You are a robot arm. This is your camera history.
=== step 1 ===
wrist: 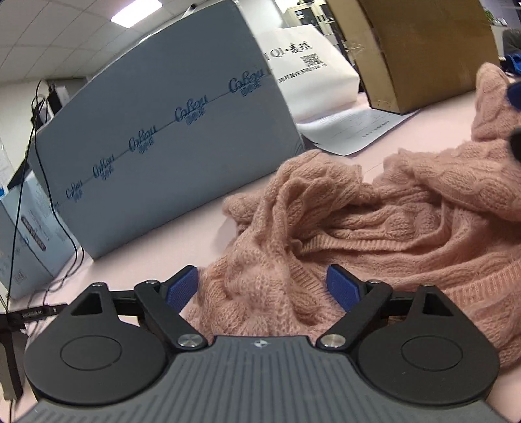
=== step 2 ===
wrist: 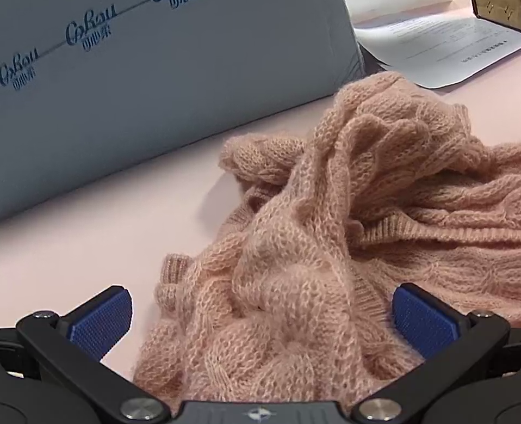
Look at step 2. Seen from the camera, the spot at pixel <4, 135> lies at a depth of 36.0 cm.
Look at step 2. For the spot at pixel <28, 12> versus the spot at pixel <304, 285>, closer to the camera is the spot at pixel <304, 285>.
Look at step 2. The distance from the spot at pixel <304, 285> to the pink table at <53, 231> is 29.8 cm.
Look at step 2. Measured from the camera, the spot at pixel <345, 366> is 9.7 cm away.
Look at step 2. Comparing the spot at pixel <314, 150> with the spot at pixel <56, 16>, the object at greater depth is the spot at pixel <56, 16>.
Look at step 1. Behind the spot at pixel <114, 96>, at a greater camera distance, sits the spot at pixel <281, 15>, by 269.7 cm.
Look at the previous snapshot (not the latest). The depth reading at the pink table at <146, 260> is 31.4 cm.
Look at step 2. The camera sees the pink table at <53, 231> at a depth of 33.6 cm.
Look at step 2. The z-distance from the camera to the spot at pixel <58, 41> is 31.4 cm.
